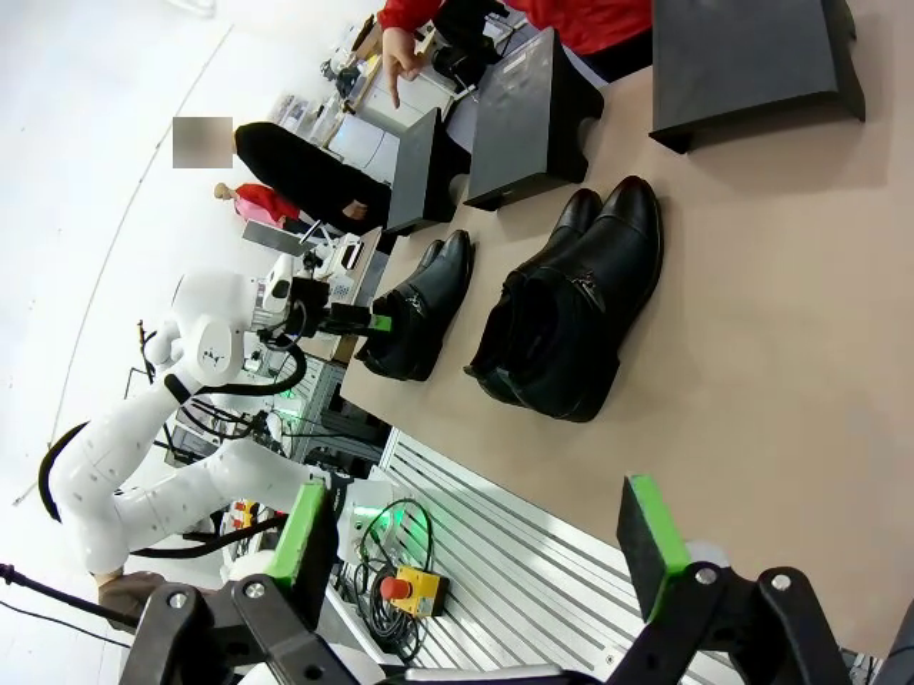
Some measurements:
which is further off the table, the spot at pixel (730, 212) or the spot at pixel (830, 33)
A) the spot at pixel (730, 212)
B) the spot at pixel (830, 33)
B
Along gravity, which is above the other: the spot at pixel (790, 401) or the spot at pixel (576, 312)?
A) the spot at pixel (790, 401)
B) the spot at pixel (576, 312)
B
